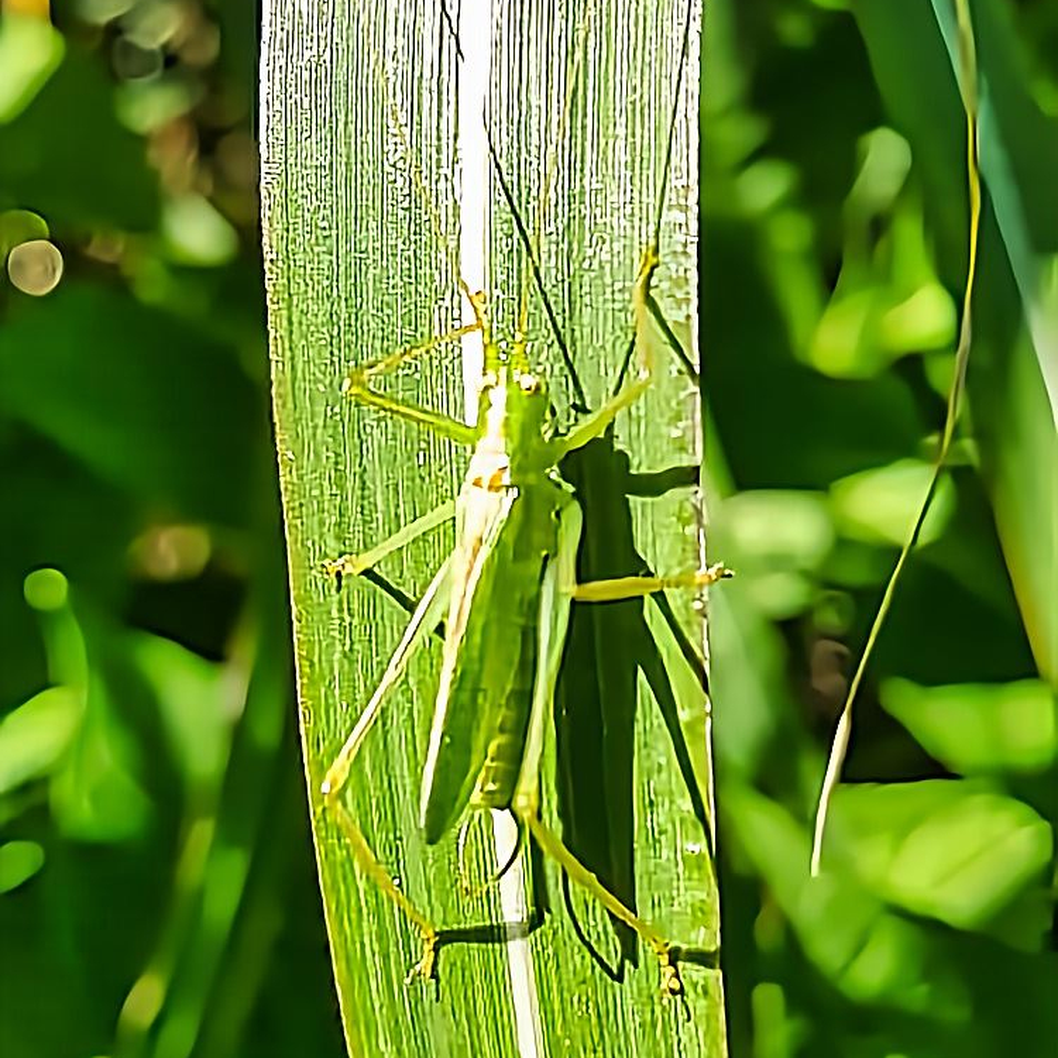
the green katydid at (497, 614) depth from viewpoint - 9.7 cm
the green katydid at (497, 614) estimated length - 3.3 cm
